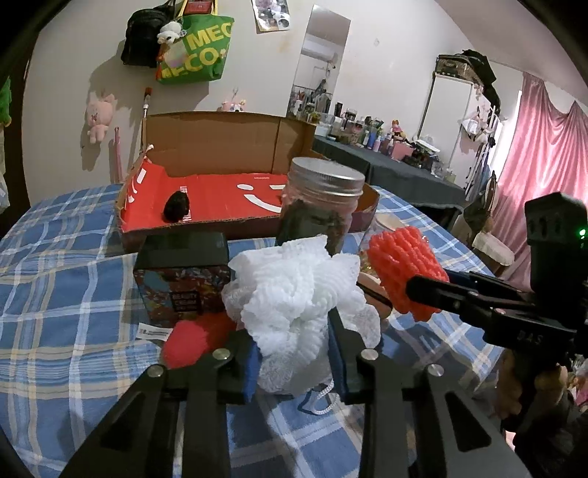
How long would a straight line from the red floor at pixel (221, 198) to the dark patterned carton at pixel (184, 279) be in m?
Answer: approximately 0.248 m
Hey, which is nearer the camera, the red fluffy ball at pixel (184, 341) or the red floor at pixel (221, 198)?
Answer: the red fluffy ball
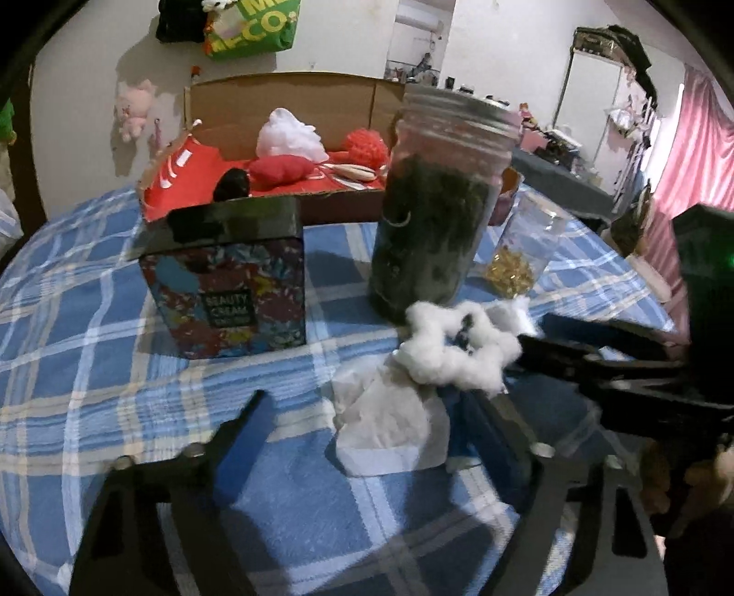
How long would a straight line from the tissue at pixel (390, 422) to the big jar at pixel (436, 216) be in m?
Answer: approximately 0.092 m
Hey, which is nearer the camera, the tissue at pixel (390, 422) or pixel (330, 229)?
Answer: the tissue at pixel (390, 422)
